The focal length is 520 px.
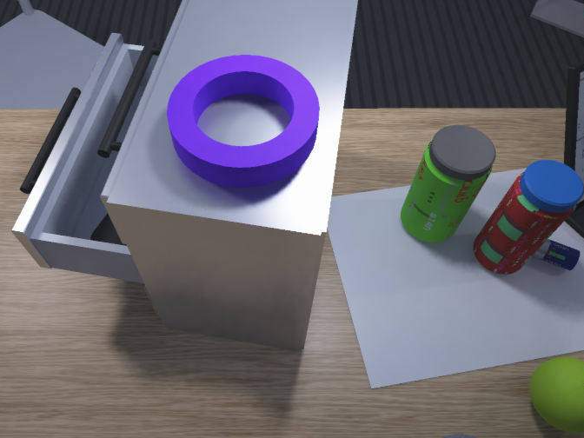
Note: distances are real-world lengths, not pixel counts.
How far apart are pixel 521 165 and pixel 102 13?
198.0 centimetres

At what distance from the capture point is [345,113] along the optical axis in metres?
0.769

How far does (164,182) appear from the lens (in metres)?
0.380

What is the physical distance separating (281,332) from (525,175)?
28.8 cm

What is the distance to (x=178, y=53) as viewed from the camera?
453 mm

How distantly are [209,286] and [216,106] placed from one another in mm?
159

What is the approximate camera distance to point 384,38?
213.7 cm

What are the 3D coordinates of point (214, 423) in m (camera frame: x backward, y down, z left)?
(-0.534, 0.211, 0.080)

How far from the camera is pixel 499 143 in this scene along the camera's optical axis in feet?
2.458

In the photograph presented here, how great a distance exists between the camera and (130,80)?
489 mm

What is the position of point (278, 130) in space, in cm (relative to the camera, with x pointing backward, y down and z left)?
(-41.0, -6.9, 1.1)

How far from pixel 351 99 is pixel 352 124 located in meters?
1.239

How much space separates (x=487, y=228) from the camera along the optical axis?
60.9 centimetres

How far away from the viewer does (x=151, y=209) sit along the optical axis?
0.367 meters

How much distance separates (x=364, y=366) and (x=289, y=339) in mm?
91

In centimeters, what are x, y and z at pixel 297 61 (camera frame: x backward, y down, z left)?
(-45.3, -13.6, -0.5)

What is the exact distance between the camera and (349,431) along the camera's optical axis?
0.537 meters
